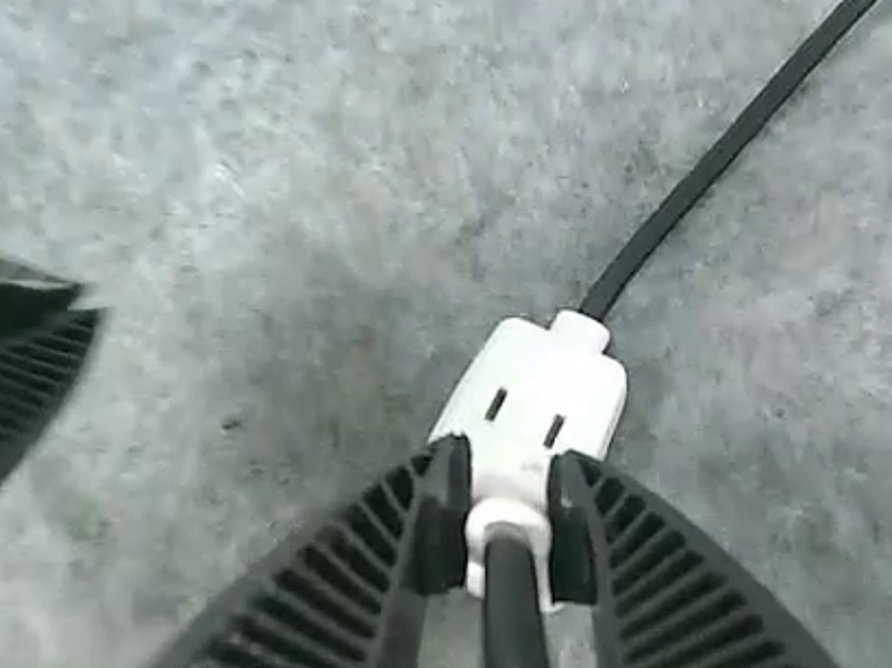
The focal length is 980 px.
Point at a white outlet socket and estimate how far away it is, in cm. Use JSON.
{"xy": [538, 384], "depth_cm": 17.9}
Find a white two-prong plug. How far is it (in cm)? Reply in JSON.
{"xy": [512, 545], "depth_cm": 11.8}
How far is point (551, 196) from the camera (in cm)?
21.5
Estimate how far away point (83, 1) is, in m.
0.248
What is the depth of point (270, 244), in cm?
22.1
